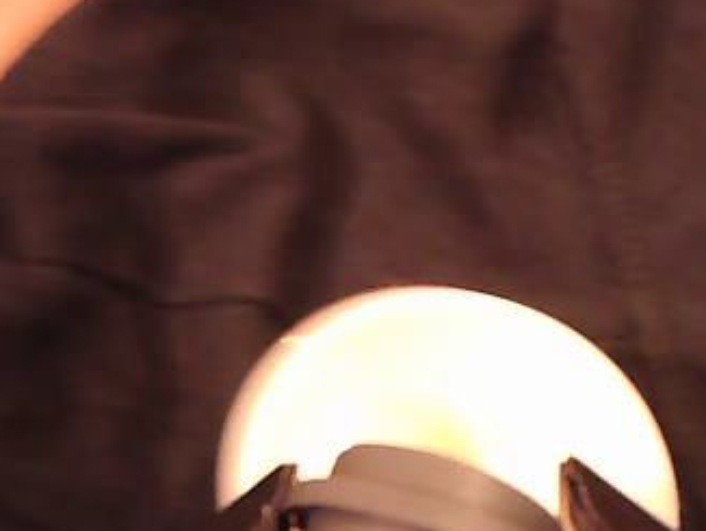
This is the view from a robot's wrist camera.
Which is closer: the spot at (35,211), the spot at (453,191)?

The spot at (35,211).

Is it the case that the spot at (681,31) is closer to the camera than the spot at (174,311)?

No.

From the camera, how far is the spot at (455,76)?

Roughly 30.3 cm.

